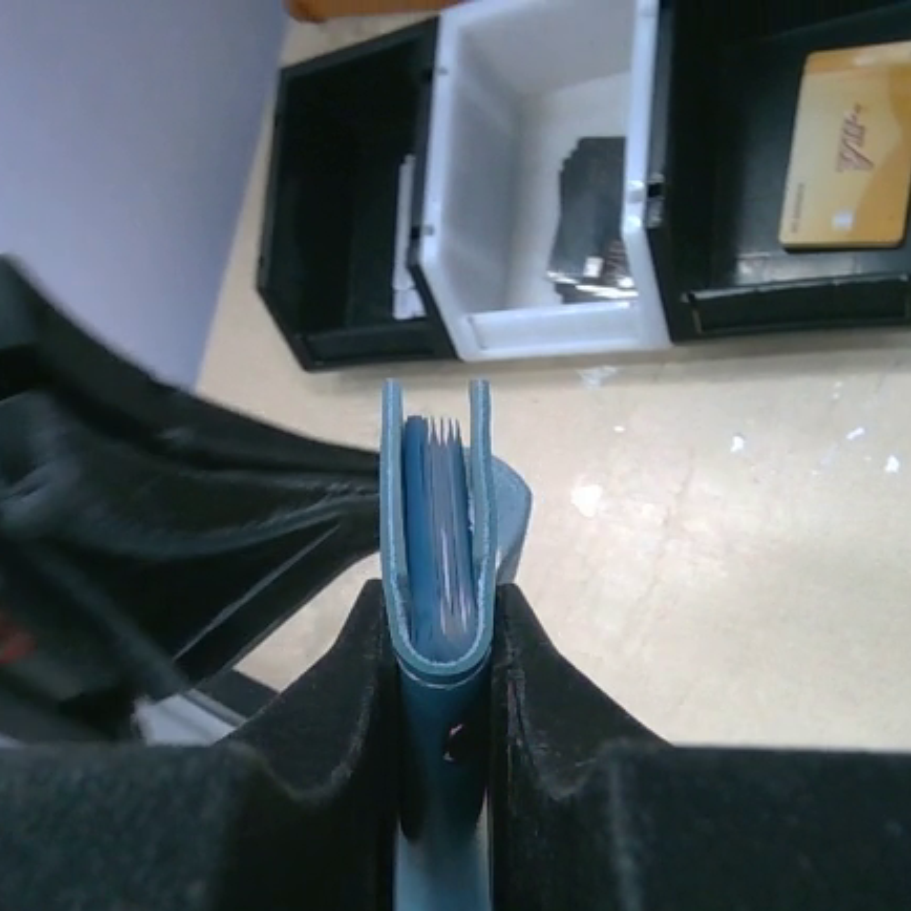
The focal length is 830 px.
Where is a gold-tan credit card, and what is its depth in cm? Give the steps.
Location: (863, 95)
Endpoints: (842, 247), (867, 47)
Size in the image = sqrt((867 - 842)^2 + (247 - 47)^2) = 202 px
Actual size: about 9.9 cm
Distance from the camera = focal length * actual size / size in the image = 830 * 9.9 / 202 = 40.7 cm
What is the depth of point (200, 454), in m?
0.16
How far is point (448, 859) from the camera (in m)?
0.13
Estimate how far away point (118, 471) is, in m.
0.13
